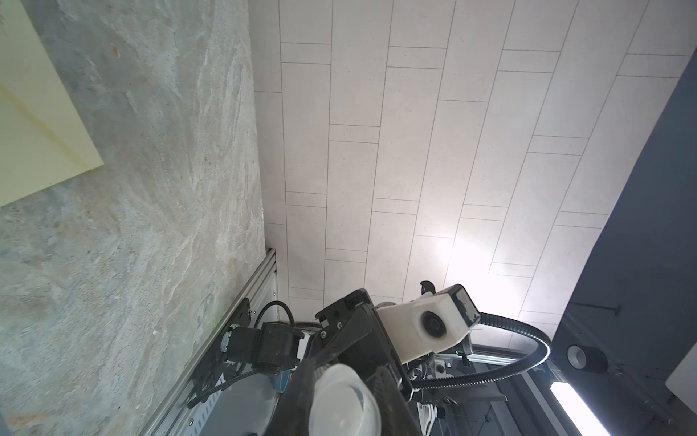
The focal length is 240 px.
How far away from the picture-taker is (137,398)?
30.3cm

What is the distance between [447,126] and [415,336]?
558 millimetres

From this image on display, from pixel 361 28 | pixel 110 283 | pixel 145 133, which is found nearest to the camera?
pixel 110 283

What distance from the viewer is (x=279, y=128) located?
64.8 centimetres

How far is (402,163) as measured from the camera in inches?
25.71

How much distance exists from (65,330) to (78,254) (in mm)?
64

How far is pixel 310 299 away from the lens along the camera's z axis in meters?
0.844

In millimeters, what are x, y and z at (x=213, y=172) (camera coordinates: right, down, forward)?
(-216, -99, 427)

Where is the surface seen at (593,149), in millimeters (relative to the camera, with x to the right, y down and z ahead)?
(636, -191, 601)

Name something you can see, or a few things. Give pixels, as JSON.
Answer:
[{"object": "cream envelope", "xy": [34, 113]}]

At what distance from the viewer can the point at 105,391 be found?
0.260m

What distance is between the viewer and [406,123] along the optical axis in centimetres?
61.6

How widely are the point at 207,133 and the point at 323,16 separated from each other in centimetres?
38.6

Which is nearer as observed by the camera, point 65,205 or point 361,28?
point 65,205

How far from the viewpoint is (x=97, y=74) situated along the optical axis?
0.760 feet

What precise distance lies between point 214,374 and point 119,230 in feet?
1.021

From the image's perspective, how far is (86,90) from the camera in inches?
8.78

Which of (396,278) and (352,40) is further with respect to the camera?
(396,278)
